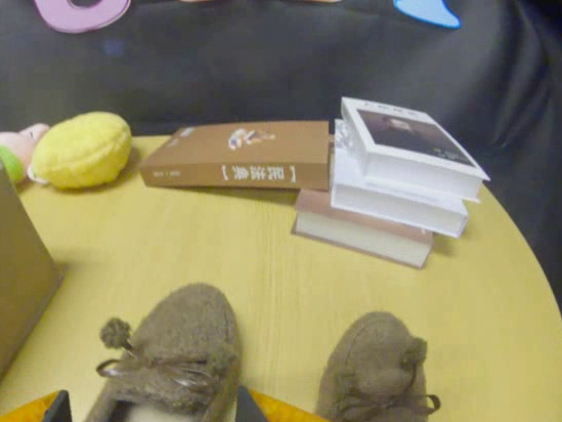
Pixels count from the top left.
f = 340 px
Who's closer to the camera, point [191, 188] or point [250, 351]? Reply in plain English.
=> Point [250, 351] sits closer.
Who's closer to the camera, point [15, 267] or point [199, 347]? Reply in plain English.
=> Point [199, 347] sits closer.
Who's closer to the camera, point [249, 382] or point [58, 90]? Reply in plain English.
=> Point [249, 382] sits closer.
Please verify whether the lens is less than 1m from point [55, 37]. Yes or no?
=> yes
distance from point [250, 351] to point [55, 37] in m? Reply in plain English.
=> The distance is about 0.911m.
